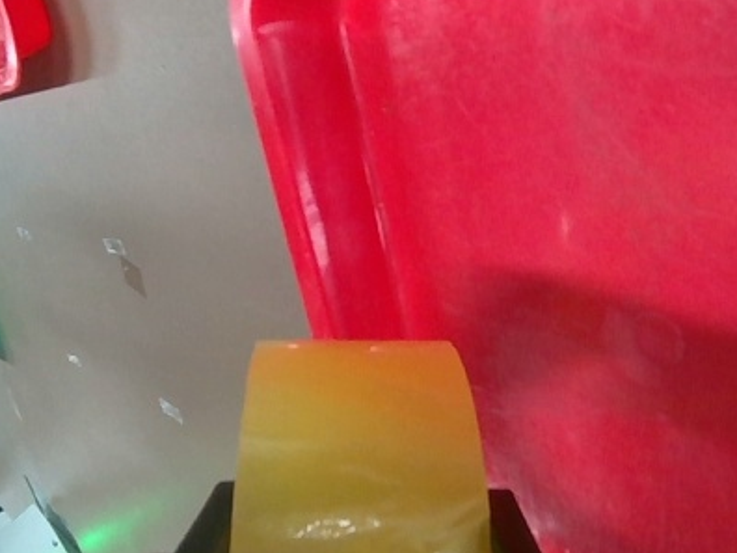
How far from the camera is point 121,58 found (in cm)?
38.9

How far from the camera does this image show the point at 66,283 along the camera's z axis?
628 millimetres

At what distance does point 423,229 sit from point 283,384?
0.102 meters

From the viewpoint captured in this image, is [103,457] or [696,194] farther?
[103,457]

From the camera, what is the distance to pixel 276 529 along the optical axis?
14.7 cm

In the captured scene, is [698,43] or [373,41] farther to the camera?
[373,41]

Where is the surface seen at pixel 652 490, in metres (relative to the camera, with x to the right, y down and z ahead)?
(0.089, 0.068, 0.222)

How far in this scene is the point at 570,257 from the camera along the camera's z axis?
0.696 ft

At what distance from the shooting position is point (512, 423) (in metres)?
0.260

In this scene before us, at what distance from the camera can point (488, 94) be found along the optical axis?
0.212 metres

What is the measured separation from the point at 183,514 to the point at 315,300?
424 mm

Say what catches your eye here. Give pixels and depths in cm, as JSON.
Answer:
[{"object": "tape", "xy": [361, 520], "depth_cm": 14.8}]

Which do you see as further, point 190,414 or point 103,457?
point 103,457

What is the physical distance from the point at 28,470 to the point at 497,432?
1100 millimetres

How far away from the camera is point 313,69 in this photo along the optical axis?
251mm

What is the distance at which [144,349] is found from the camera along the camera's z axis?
54.0 cm

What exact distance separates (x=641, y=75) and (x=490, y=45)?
0.048 m

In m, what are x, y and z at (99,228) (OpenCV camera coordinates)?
(-0.186, -0.034, 0.513)
